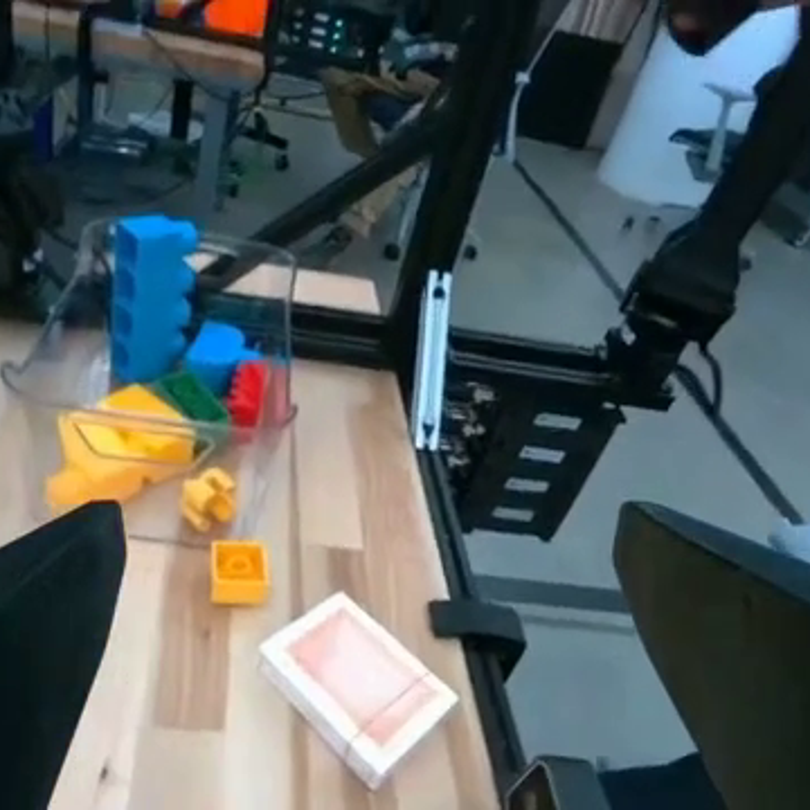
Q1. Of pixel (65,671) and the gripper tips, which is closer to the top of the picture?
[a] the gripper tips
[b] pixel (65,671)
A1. a

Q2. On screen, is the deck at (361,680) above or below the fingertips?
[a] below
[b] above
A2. a

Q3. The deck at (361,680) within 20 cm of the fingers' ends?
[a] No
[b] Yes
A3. a

